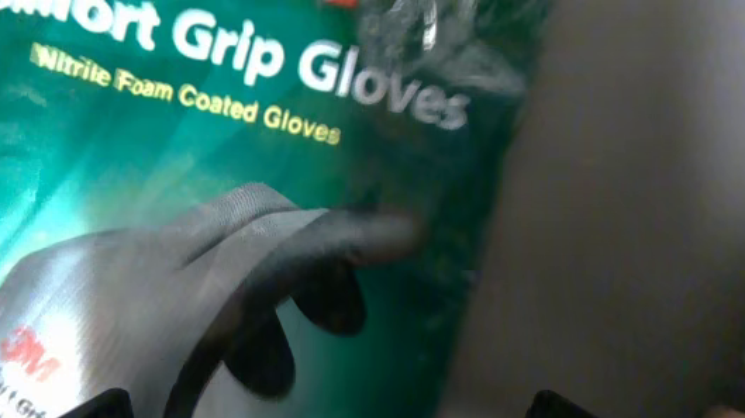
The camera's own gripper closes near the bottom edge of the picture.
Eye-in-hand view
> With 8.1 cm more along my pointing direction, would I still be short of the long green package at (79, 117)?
No.
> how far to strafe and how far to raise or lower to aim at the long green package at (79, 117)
5.8 cm to the left and 5.4 cm up.
